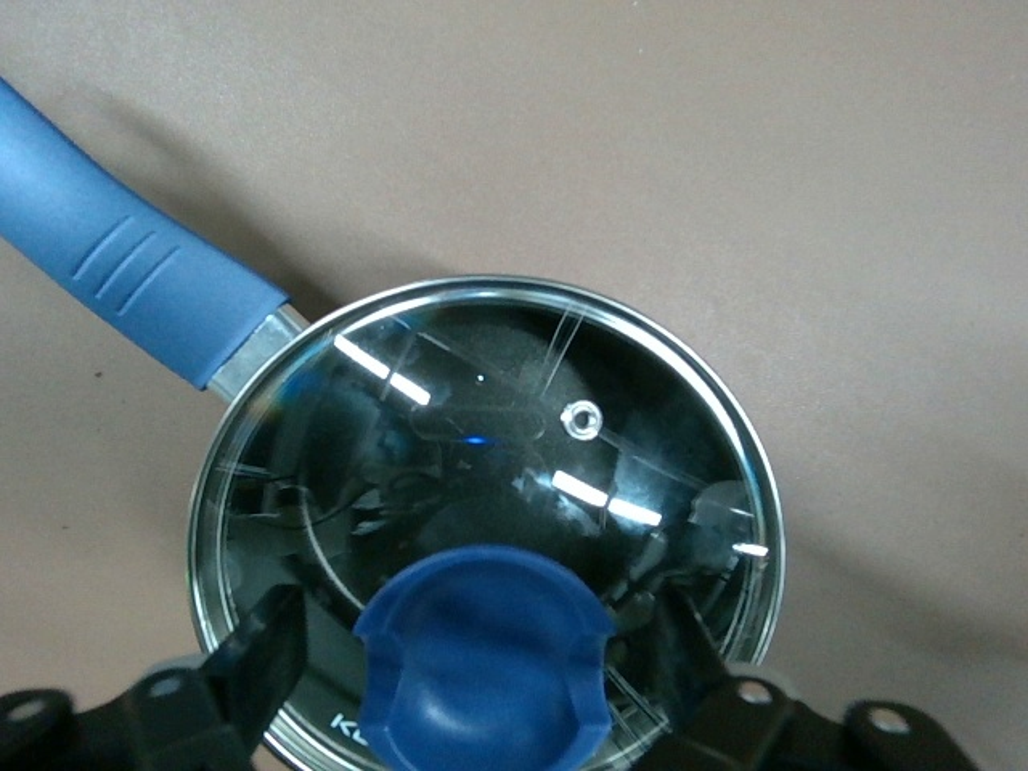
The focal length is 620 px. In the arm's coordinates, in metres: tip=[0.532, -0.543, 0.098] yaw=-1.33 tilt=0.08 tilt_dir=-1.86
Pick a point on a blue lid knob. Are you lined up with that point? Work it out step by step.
Blue lid knob: pixel (482, 652)
Where the gripper would land: (479, 627)
Gap right in the picture ≈ 0.000 m
Gap up in the picture ≈ 0.009 m (measured in the arm's xy plane; from this camera angle, the point appears below the landing spot)
Picture right, in the arm's axes = (cos(yaw), sin(yaw)) = (cos(-1.33), sin(-1.33)) = (0.238, -0.971)
Picture up, in the arm's axes = (-sin(yaw), cos(yaw)) = (0.971, 0.238)
Move = gap right × picture right + gap up × picture up = 0.000 × (0.238, -0.971) + 0.009 × (0.971, 0.238) = (0.009, 0.002) m
Goal = tip + move = (0.532, -0.543) + (0.009, 0.002) = (0.541, -0.541) m
Length of the move = √(0.009² + 0.002²) = 0.009 m
Lined up (within 0.02 m)? 0.009 < 0.02, so yes
